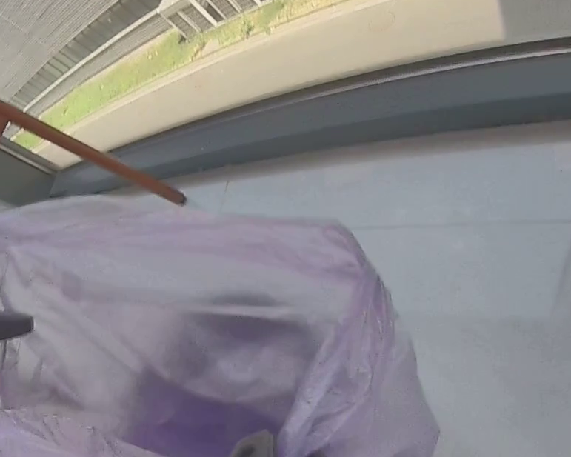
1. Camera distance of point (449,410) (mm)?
Around 371 millimetres
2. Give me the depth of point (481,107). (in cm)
Around 43.3 centimetres
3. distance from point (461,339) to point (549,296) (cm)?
Around 10.7 centimetres
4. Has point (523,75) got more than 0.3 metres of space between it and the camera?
Yes
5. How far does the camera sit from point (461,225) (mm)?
Around 441 millimetres
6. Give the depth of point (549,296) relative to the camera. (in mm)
Around 357 millimetres
